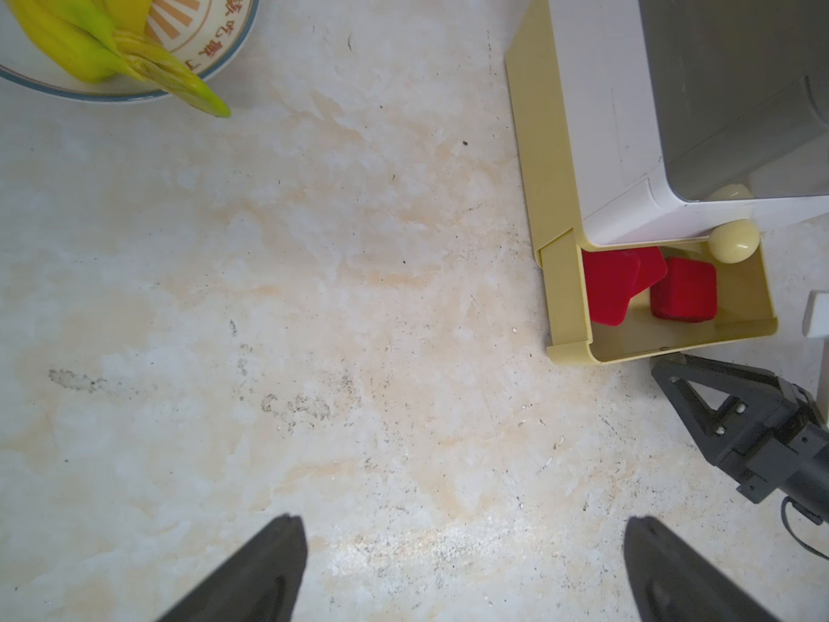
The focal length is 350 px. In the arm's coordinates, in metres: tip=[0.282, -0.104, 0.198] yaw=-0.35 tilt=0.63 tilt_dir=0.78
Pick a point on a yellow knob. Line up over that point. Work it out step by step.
Yellow knob: at (733, 242)
Spot straight below the gripper: (383, 422)
Error right in the image: about 0.215 m
Error up in the image: about 0.116 m
Image right, in the arm's axes = (cos(yaw), sin(yaw)) = (cos(-0.35), sin(-0.35)) = (0.939, -0.343)
Image up, in the arm's axes = (-sin(yaw), cos(yaw)) = (0.343, 0.939)
Move = error right * image right + error up * image up = 0.215 * (0.939, -0.343) + 0.116 * (0.343, 0.939) = (0.242, 0.035) m
New position = tip + move = (0.282, -0.104) + (0.242, 0.035) = (0.524, -0.069) m
Length of the move = sqrt(0.242^2 + 0.035^2) = 0.245 m
Lined up already (within 0.02 m)? 0.245 >= 0.02, so no
